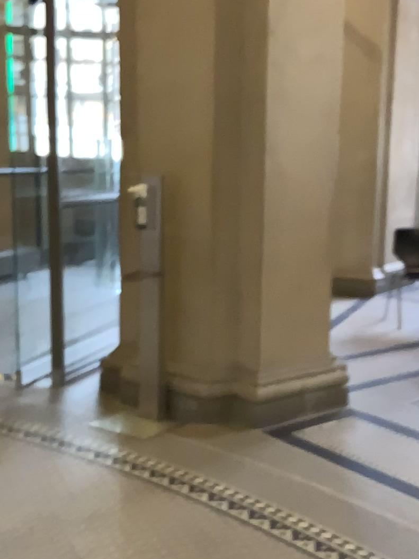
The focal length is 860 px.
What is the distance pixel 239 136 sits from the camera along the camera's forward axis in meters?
4.55

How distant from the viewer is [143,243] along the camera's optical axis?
485 centimetres

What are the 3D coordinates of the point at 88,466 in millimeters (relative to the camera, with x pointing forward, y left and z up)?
(4032, 565, -872)

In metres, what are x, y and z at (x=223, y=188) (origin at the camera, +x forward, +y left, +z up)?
(4.60, -0.07, 0.49)

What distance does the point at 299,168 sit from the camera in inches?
182

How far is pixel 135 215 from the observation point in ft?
16.1

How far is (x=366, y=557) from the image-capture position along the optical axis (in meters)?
3.14

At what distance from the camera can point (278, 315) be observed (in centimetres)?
472

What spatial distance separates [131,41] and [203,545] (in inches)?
112

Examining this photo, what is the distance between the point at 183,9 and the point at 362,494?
104 inches

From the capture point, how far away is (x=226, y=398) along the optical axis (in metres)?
4.72

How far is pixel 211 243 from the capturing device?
4.67 m

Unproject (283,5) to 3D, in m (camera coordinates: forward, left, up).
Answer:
(4.44, -0.38, 1.42)

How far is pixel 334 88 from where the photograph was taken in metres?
4.74
